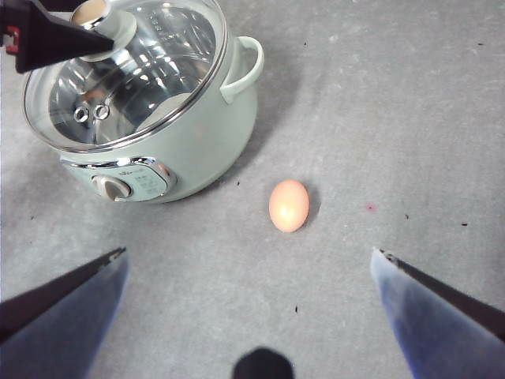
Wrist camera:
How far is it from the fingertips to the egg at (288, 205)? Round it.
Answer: 9 inches
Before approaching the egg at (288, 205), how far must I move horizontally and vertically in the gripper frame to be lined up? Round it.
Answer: right by 1 inch / down by 3 inches
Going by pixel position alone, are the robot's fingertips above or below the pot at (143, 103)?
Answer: below
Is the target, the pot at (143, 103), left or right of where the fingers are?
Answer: left
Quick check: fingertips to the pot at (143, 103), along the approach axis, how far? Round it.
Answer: 15 inches
